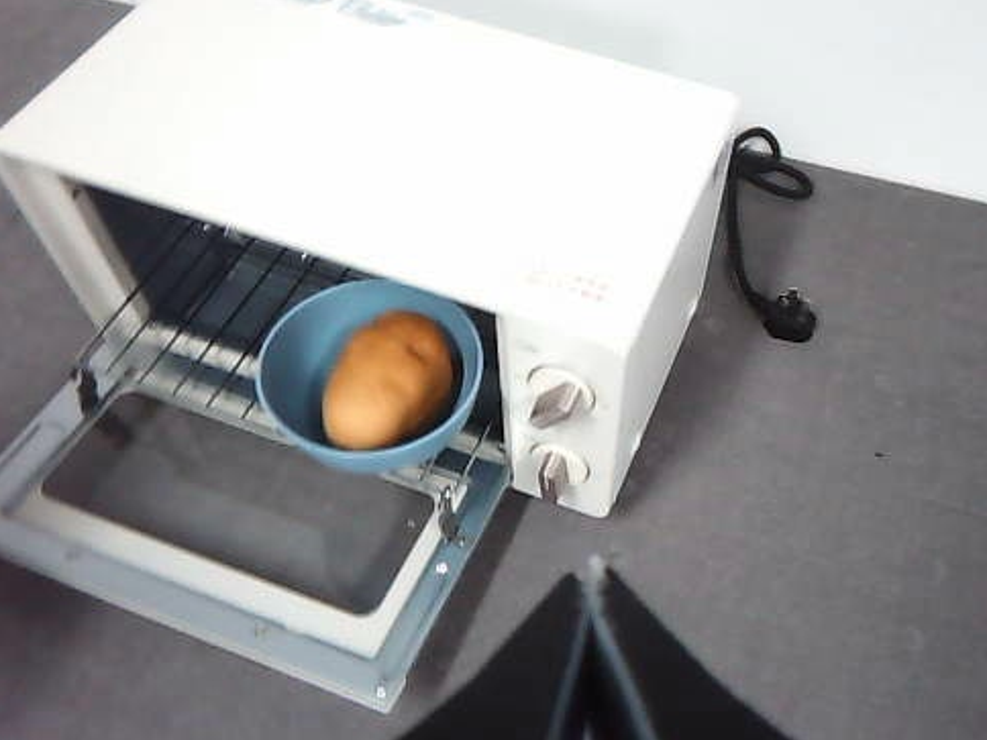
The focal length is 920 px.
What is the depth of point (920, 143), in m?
0.77
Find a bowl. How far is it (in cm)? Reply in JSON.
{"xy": [294, 367], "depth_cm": 51.2}
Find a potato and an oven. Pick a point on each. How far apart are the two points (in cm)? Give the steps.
Potato: at (388, 380), depth ≈ 48.1 cm
Oven: at (396, 133), depth ≈ 50.2 cm
Offset across the image ≈ 13.5 cm
Depth offset = 50.2 - 48.1 = 2.1 cm
Straight-line distance = √(offset across the image² + depth offset²) = √(13.5² + 2.1²) = 13.7 cm
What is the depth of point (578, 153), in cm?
50.1
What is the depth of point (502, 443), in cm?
58.1
